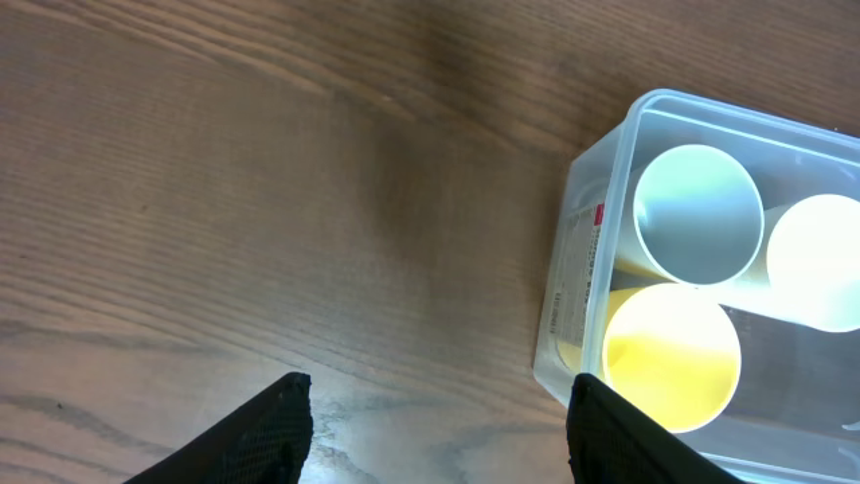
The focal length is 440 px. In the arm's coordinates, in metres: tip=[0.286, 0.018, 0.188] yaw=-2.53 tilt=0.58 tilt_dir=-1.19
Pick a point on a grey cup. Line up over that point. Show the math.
Grey cup: at (696, 214)
Going straight down, the gripper lands at: (385, 323)
Gap right in the image ≈ 0.178 m
Gap up in the image ≈ 0.069 m
Image right, in the arm's axes = (cos(yaw), sin(yaw)) = (cos(-2.53), sin(-2.53)) = (-0.819, -0.574)
Image up, in the arm's axes = (-sin(yaw), cos(yaw)) = (0.574, -0.819)
Move = gap right × image right + gap up × image up = 0.178 × (-0.819, -0.574) + 0.069 × (0.574, -0.819) = (-0.106, -0.159) m
Target = tip + move = (0.286, 0.018) + (-0.106, -0.159) = (0.180, -0.141) m
Length of the move = √((-0.106)² + (-0.159)²) = 0.191 m
Lined up already (within 0.02 m)? 0.191 ≥ 0.02, so no
